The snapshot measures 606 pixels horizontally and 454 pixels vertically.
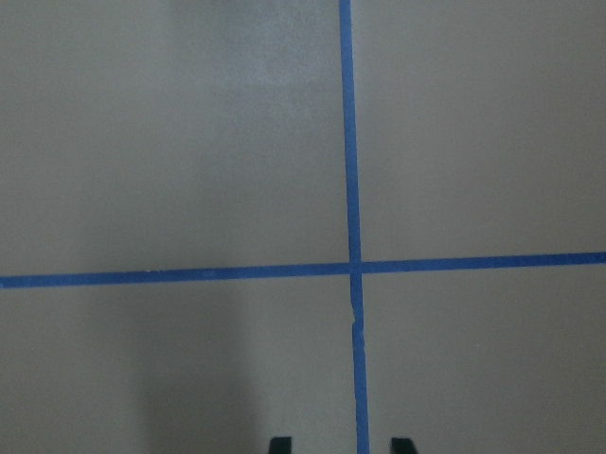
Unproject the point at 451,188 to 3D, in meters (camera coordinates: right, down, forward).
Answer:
(0.124, -0.031, 0.369)

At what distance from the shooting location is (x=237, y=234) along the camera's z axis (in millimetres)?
361

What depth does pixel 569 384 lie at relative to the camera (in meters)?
0.364

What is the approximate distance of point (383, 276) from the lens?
363 mm

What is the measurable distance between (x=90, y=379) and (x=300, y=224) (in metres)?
0.210

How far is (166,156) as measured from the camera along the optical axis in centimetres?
36.3

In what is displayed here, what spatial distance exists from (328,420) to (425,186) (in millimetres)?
209

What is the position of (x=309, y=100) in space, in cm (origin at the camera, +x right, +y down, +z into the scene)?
(0.4, -10.6, 37.0)

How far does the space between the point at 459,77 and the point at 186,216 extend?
0.260 metres

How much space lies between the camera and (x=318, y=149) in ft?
1.207

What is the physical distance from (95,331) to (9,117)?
191mm

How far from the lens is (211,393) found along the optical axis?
35.4cm

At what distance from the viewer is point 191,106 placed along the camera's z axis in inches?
14.44

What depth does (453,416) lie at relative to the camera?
359mm

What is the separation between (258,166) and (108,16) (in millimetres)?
181

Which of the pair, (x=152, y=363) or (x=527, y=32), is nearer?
(x=152, y=363)

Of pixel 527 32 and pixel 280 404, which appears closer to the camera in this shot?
pixel 280 404

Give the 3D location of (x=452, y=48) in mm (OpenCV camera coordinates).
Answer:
(128, -153, 377)

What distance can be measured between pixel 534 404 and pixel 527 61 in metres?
0.292

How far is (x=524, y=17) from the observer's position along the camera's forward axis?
1.249ft
